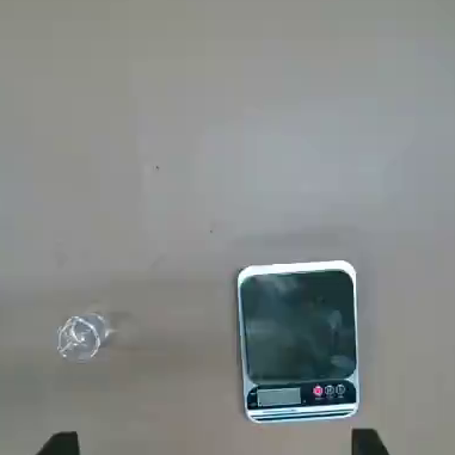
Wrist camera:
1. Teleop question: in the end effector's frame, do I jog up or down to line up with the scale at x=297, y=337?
down
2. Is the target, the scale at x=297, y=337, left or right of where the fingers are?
right
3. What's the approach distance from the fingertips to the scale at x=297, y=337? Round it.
42 centimeters
